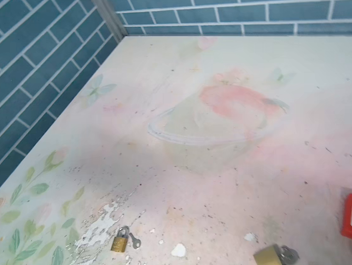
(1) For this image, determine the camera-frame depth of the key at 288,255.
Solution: I'd estimate 23.1 centimeters.
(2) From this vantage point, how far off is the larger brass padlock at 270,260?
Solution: Its depth is about 23.1 centimeters.
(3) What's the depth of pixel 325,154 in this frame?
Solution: 28.7 centimeters from the camera.
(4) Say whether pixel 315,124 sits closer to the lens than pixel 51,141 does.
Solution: yes
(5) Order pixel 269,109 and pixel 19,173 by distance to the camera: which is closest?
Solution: That would be pixel 269,109.
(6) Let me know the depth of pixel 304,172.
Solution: The camera is 28.4 centimeters from pixel 304,172.
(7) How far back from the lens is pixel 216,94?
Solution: 44.3 centimeters or so.
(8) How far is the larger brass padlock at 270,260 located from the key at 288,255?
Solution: 2.3 centimeters
